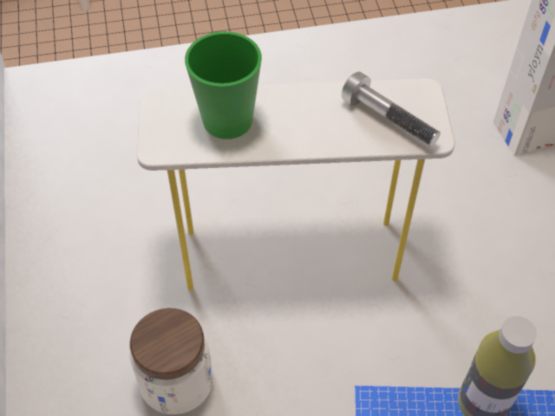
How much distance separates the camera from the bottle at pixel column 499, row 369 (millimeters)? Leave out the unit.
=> 746
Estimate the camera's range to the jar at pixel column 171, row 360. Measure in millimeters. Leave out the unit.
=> 777
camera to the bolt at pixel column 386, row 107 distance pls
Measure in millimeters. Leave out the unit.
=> 749
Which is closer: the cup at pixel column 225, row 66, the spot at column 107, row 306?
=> cup at pixel column 225, row 66
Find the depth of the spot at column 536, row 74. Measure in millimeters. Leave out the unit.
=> 942
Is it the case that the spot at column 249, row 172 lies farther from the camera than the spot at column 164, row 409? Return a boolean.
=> true
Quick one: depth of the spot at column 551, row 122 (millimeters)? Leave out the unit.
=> 1010
